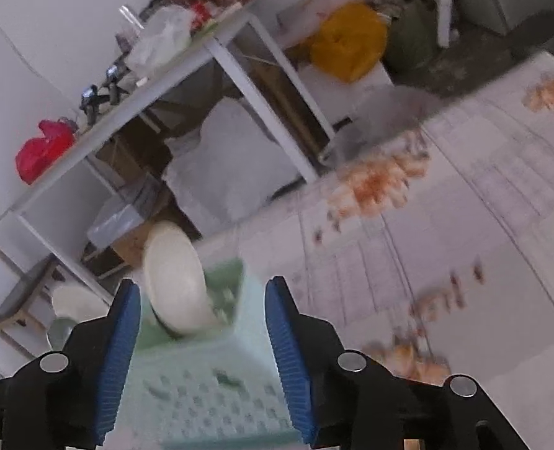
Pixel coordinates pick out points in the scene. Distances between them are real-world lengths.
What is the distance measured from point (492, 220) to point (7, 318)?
1.702 m

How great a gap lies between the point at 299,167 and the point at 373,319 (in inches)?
29.74

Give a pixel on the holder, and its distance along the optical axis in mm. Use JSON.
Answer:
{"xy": [211, 385], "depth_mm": 212}

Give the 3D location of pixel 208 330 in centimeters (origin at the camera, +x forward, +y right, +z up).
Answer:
(18.5, -3.3, -5.3)

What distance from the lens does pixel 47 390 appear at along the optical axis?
0.207 ft

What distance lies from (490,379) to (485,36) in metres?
1.829

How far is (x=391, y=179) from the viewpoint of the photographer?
16.95 inches

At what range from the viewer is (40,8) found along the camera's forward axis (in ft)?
5.975

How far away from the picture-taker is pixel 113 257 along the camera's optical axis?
1964mm

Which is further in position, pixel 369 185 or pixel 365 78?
pixel 365 78

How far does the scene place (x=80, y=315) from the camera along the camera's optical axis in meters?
0.281

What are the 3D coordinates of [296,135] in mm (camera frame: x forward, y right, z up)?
(1625, 92, 383)

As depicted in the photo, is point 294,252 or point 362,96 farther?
point 362,96

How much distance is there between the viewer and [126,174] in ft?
6.274

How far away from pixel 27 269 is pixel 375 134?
6.002 feet

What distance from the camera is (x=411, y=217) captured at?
1.216 feet

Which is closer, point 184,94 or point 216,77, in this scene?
point 216,77

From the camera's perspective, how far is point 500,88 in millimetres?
417

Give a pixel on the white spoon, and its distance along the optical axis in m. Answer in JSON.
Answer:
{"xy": [174, 285], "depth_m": 0.188}
